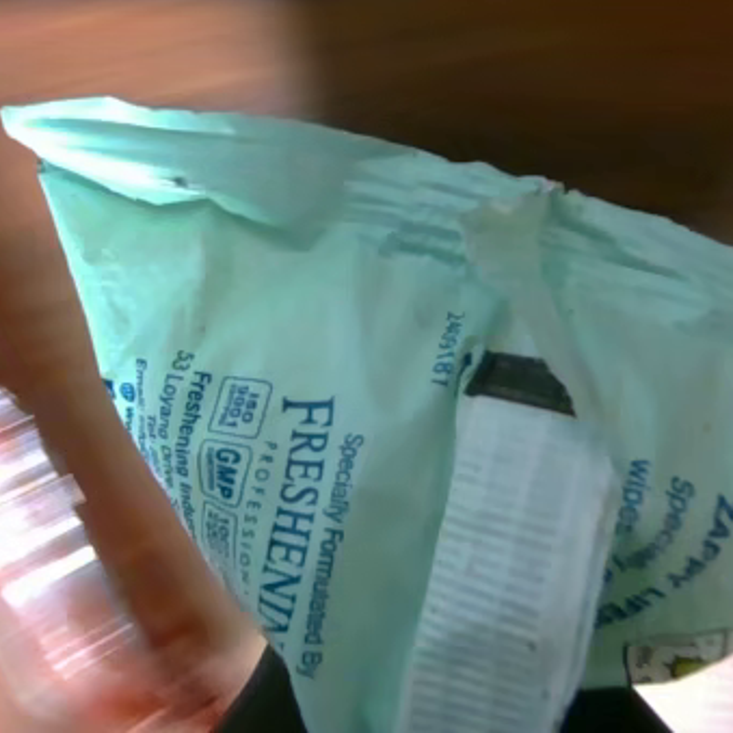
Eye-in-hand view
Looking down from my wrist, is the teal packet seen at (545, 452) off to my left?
no
